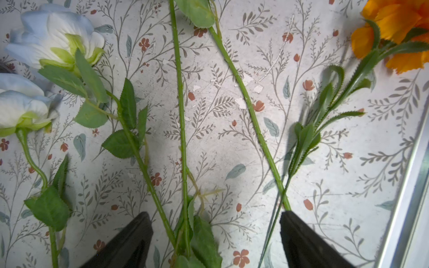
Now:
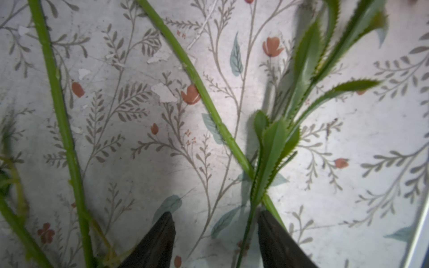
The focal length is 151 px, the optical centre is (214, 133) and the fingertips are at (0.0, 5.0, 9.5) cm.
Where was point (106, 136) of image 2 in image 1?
[204, 124]
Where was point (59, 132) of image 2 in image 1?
[176, 118]
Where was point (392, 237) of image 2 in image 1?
[380, 206]
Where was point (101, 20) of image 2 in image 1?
[211, 61]
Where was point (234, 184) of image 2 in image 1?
[279, 161]
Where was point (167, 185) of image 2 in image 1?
[237, 157]
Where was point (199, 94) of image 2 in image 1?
[263, 106]
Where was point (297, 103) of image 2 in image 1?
[320, 119]
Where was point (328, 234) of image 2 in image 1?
[339, 200]
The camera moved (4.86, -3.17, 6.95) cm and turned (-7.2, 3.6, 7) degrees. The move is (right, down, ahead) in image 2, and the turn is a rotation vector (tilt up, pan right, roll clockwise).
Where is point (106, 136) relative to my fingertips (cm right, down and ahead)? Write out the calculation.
Same point in image 1: (204, 124)
Lens distortion: small
Without the rotation = (204, 124) rotated by (7.2, -3.6, -7) degrees = (192, 107)
Disparity in x = 192 - 106 = 86 px
Pixels from centre = 192 - 214 = -22 px
Depth = (focal length * move right - pixels from centre * move ahead) / disparity = (151 * 4.86 - (-22) * 6.95) / 86 = (733.86 - (-152.9)) / 86 = 886.76 / 86 = 10.3 cm
Right of the camera = (x - centre x) * depth / focal length = (106 - 214) * 10.3 / 151 = -7.4 cm
Down from the camera = (y - centre y) * depth / focal length = (136 - 133) * 10.3 / 151 = 0.2 cm
From the fingertips = (right, down, depth) - fingertips = (-7.4, 0.2, 10.3) - (0.0, 5.0, 9.5) = (-7.4, -4.8, 0.8) cm
Between the fingers? no
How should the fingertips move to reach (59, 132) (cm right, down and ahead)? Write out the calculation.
Same point in image 1: (176, 118)
Lens distortion: small
Without the rotation = (176, 118) rotated by (7.2, -3.6, -7) degrees = (162, 104)
Disparity in x = 162 - 59 = 103 px
Pixels from centre = 162 - 214 = -52 px
Depth = (focal length * move right - pixels from centre * move ahead) / disparity = (151 * 4.86 - (-52) * 6.95) / 103 = (733.86 - (-361.4)) / 103 = 1095.26 / 103 = 10.6 cm
Right of the camera = (x - centre x) * depth / focal length = (59 - 214) * 10.6 / 151 = -10.9 cm
Down from the camera = (y - centre y) * depth / focal length = (132 - 133) * 10.6 / 151 = -0.1 cm
From the fingertips = (right, down, depth) - fingertips = (-10.9, -0.1, 10.6) - (0.0, 5.0, 9.5) = (-10.9, -5.1, 1.1) cm
Between the fingers? no
